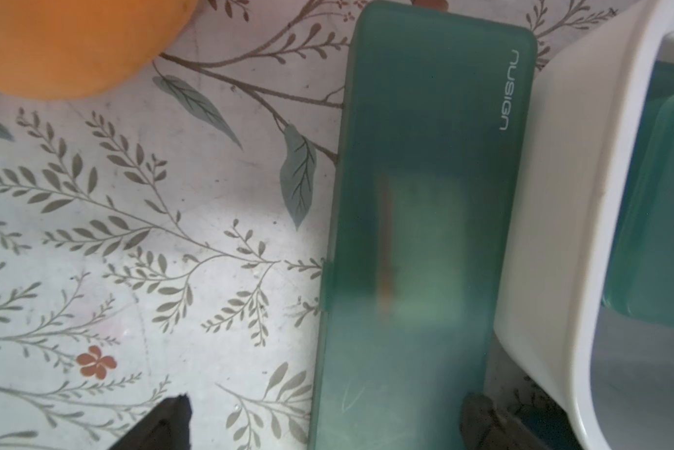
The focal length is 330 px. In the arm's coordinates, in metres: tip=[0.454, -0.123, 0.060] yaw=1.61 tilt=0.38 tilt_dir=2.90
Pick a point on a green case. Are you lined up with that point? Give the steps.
Green case: pixel (441, 71)
Where the gripper would land: (325, 350)
Gap right in the picture ≈ 0.043 m
Gap up in the picture ≈ 0.101 m
Picture right, in the arm's axes = (cos(yaw), sin(yaw)) = (cos(1.61), sin(1.61)) = (-0.039, 0.999)
Picture up, in the arm's axes = (-sin(yaw), cos(yaw)) = (-0.999, -0.039)
Move = gap right × picture right + gap up × picture up = 0.043 × (-0.039, 0.999) + 0.101 × (-0.999, -0.039) = (-0.103, 0.039) m
New position = tip + move = (0.454, -0.123) + (-0.103, 0.039) = (0.351, -0.084) m
Distance to move = √((-0.103)² + 0.039²) = 0.110 m
Lined up (within 0.02 m)? 0.110 ≥ 0.02, so no
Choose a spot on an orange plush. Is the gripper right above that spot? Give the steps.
Orange plush: pixel (53, 14)
Where the gripper would land: (325, 350)
Gap right in the picture ≈ -0.075 m
Gap up in the picture ≈ 0.106 m
Picture right, in the arm's axes = (cos(yaw), sin(yaw)) = (cos(1.61), sin(1.61)) = (-0.039, 0.999)
Picture up, in the arm's axes = (-sin(yaw), cos(yaw)) = (-0.999, -0.039)
Move = gap right × picture right + gap up × picture up = -0.075 × (-0.039, 0.999) + 0.106 × (-0.999, -0.039) = (-0.103, -0.079) m
New position = tip + move = (0.454, -0.123) + (-0.103, -0.079) = (0.351, -0.202) m
Distance to move = √((-0.103)² + (-0.079)²) = 0.130 m
Lined up (within 0.02 m)? 0.130 ≥ 0.02, so no
